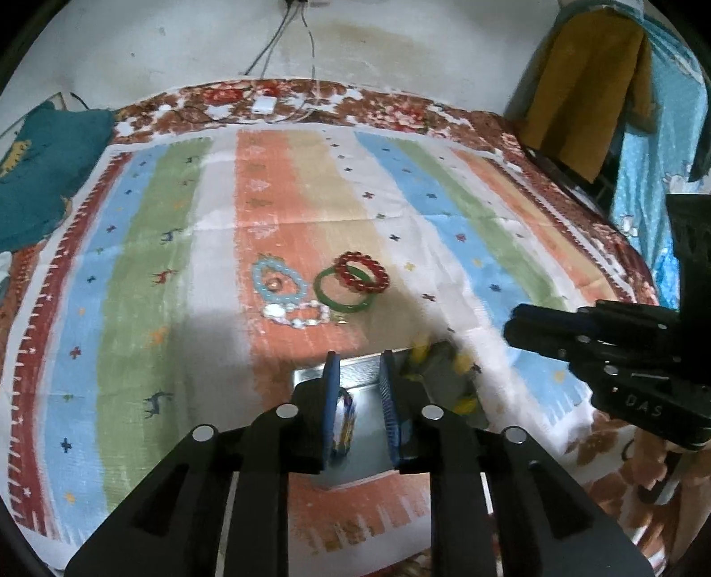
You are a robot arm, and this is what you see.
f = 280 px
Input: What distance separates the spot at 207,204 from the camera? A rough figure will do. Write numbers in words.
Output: Thirty-eight centimetres.
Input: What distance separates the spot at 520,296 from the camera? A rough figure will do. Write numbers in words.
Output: Thirty-nine centimetres.
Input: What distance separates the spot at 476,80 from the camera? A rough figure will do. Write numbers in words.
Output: Ninety-two centimetres.
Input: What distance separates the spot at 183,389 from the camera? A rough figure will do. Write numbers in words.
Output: Twenty-one centimetres.
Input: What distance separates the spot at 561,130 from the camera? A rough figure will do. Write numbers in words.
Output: Eighty-two centimetres.
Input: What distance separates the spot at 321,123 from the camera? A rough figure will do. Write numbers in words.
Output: Sixty-nine centimetres.
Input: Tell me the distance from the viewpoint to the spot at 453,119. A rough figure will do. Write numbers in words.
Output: Ninety-three centimetres.
